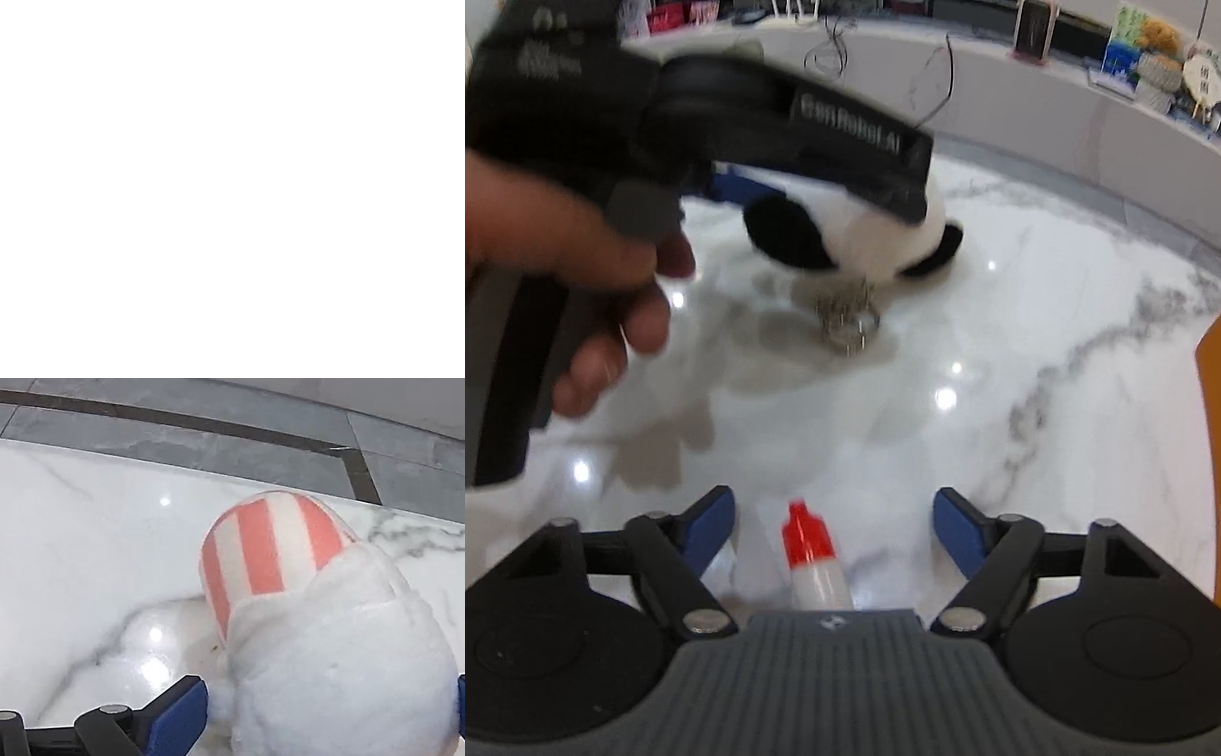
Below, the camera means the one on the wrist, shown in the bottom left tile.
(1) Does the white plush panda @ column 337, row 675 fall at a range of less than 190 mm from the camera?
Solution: Yes
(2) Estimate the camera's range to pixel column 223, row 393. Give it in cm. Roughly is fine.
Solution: 120 cm
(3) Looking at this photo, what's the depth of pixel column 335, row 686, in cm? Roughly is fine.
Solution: 12 cm
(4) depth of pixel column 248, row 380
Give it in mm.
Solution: 1229 mm
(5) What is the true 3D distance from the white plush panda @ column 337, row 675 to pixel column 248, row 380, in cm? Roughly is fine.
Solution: 121 cm
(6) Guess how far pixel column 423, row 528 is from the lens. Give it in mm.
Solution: 292 mm
